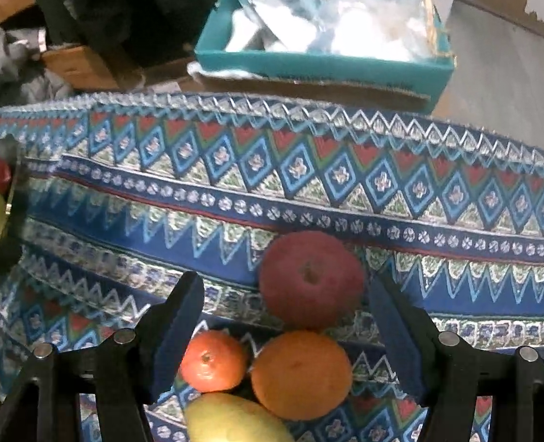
Need the closer of the small tangerine near (214,360) and the point at (319,155) to the camera. Tell me briefly.
The small tangerine near (214,360), by the look of it.
Judging by depth only, is the point at (499,195) nearer to the viewer than the bigger orange near (302,374)?
Nope.
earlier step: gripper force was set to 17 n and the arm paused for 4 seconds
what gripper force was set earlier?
the gripper force was set to 17 n.
Estimate depth: the dark red apple near (311,278). In centimetres, please. A rough figure will do. Tell me briefly.
That's 18 cm.
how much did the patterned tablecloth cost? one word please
unknown
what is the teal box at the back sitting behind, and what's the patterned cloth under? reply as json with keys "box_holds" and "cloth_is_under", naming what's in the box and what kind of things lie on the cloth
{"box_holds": "crumpled plastic", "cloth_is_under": "fruit"}
Estimate the camera's range to the point at (55,197). In centimetres, please. A rough figure will do. Tell me briefly.
It's roughly 26 cm from the lens.
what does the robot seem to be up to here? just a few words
picking up fruit from the table
